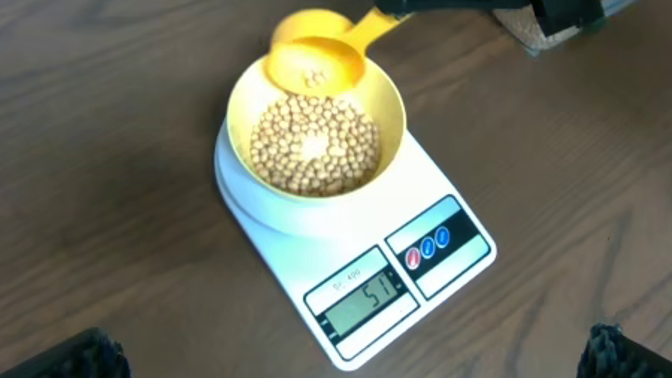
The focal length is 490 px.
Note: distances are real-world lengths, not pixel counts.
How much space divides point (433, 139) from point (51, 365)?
14.69 inches

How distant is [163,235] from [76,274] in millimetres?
65

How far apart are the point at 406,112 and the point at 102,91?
0.260 meters

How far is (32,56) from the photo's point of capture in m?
0.424

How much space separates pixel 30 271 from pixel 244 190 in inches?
6.55

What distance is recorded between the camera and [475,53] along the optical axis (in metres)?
0.461

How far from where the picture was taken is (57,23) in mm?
439

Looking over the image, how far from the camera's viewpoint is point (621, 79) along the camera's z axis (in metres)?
0.463

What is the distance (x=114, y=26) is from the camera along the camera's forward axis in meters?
0.442

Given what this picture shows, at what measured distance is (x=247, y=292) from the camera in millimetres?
360

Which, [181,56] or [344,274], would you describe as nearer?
[344,274]

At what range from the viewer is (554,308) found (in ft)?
1.218

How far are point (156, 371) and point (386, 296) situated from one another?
16.6cm

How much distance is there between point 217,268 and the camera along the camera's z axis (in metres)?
0.365

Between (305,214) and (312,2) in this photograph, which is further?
(312,2)

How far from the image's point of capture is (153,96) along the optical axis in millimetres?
417

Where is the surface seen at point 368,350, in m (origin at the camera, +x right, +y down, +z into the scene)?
(0.023, 0.112, 0.335)

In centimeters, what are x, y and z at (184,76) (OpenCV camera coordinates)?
(-13.1, -9.7, 42.7)

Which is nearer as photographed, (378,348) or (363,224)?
(378,348)

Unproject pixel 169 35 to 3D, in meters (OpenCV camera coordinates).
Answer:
(-0.149, -0.138, 0.442)

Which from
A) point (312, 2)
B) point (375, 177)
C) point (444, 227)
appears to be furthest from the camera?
point (312, 2)

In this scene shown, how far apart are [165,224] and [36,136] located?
0.429 ft

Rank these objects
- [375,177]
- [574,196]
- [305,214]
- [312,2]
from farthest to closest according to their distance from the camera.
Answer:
1. [312,2]
2. [574,196]
3. [375,177]
4. [305,214]
